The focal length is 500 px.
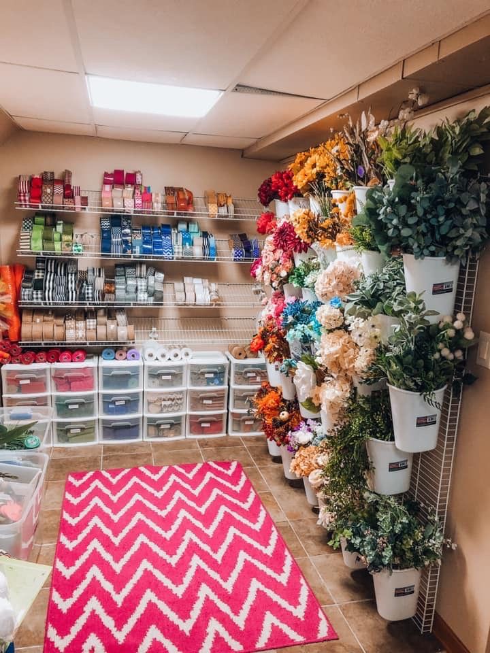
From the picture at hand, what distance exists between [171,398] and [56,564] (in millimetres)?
1723

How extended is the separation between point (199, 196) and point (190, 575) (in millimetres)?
3053

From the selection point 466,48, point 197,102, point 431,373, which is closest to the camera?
point 466,48

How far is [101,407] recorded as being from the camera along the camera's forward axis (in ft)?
13.4

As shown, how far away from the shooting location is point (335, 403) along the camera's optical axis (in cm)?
235

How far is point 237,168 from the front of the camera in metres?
4.47

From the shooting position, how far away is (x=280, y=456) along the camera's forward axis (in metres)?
3.97

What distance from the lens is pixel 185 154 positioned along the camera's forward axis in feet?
14.2

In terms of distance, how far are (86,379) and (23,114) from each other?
1.97 m

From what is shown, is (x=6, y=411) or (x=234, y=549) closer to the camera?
(x=234, y=549)

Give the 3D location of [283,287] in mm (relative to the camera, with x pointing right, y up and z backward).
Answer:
(254, 259, -3314)

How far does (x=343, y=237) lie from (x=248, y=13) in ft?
3.50

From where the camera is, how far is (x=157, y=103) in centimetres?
282

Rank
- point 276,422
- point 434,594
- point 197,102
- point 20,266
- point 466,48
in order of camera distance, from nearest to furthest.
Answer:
point 466,48, point 434,594, point 197,102, point 276,422, point 20,266

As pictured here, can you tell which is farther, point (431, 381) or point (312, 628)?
point (312, 628)

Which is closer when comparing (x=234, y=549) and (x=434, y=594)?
(x=434, y=594)

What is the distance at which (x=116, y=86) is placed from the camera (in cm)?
249

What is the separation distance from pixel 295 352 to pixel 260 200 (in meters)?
1.18

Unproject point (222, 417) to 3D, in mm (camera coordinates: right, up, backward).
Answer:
(-192, -790, -4359)

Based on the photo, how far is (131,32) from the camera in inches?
68.6

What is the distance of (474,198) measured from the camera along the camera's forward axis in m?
1.80

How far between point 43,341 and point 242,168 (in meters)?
2.25

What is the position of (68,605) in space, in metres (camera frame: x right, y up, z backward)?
(-0.85, -1.34, -2.41)
